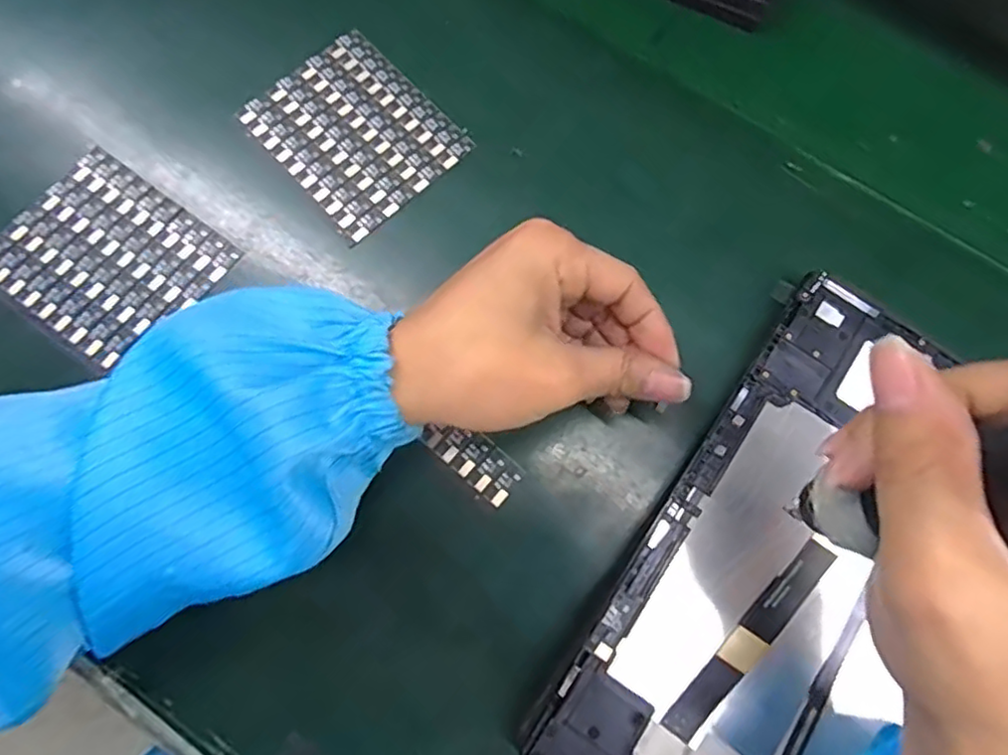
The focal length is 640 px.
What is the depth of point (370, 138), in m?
0.334
